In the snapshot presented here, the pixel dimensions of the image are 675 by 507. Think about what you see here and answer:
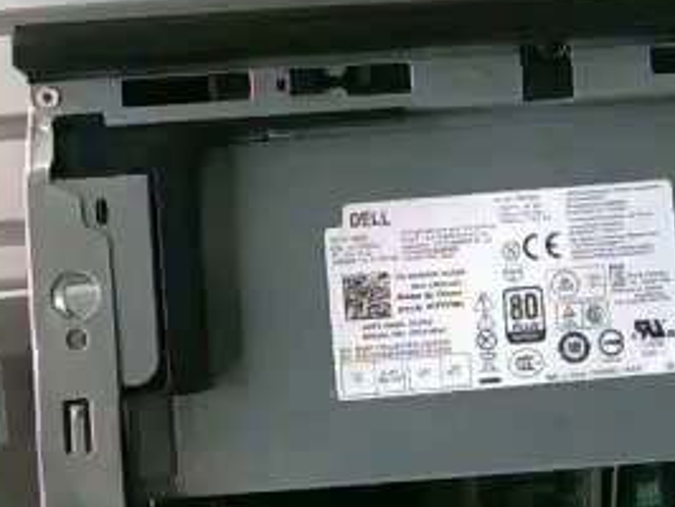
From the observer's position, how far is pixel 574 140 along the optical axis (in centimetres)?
22.3

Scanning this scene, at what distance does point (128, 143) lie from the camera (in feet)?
0.69

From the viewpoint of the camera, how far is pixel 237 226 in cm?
21.9

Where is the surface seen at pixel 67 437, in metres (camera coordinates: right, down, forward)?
(-0.055, 0.037, 0.203)

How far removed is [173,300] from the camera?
0.21 meters

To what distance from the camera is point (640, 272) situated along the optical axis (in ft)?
0.73

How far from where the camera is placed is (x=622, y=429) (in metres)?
0.22

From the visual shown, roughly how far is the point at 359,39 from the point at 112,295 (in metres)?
0.07

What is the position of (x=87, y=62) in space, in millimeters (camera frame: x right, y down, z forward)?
(-52, -40, 208)

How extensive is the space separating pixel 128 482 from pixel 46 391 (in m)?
0.03

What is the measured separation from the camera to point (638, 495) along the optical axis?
0.36 meters

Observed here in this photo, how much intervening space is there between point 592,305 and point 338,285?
0.183ft

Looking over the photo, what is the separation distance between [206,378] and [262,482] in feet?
0.09

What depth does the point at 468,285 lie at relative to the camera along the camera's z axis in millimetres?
220

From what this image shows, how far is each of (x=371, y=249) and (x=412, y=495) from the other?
0.16 m

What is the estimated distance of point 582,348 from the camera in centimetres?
22.1

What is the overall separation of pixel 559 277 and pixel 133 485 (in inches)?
4.00

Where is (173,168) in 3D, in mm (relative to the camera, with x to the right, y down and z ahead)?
(-34, -18, 210)
